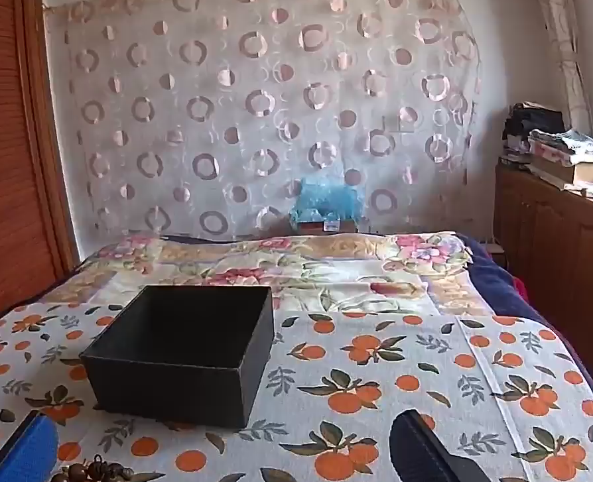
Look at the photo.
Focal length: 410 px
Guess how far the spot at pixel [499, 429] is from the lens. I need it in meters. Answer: 0.260 m
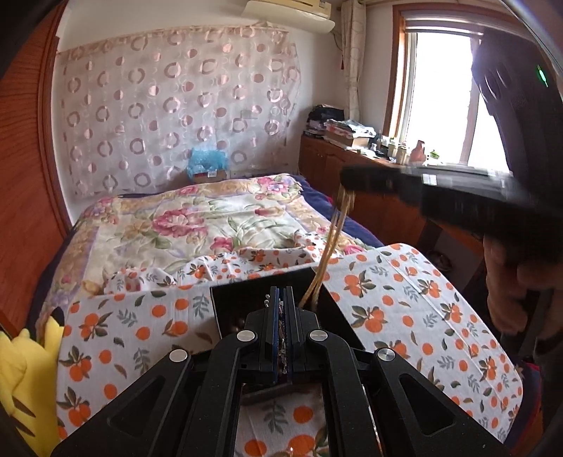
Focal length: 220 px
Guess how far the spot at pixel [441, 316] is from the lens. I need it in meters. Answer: 0.277 m
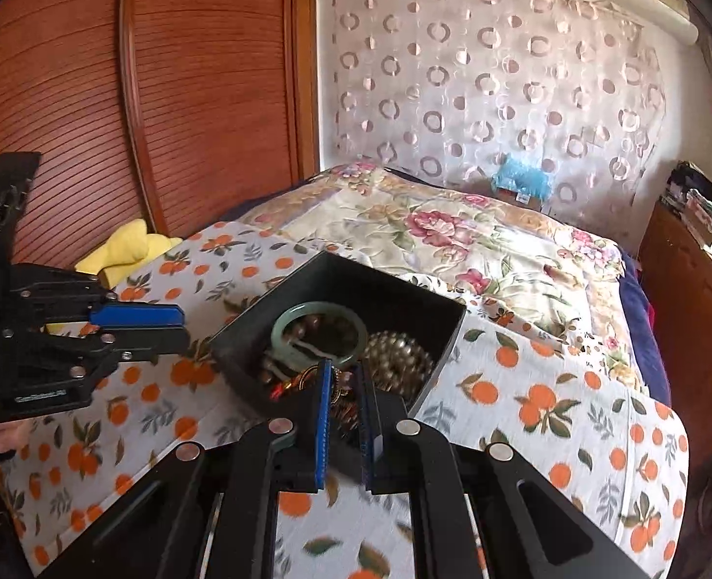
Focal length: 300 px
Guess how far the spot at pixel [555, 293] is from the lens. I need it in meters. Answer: 0.746 m
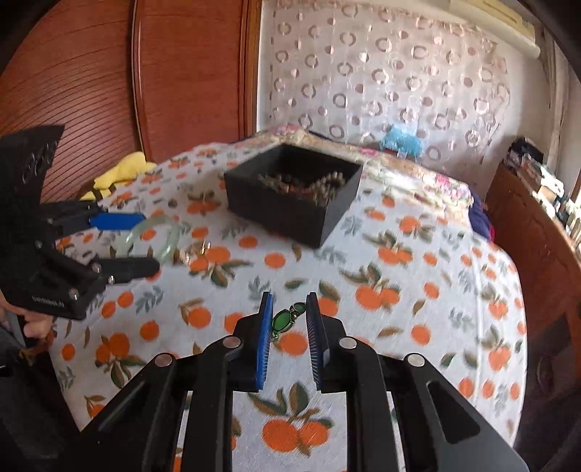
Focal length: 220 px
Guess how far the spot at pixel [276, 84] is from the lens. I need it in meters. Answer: 1.834 m
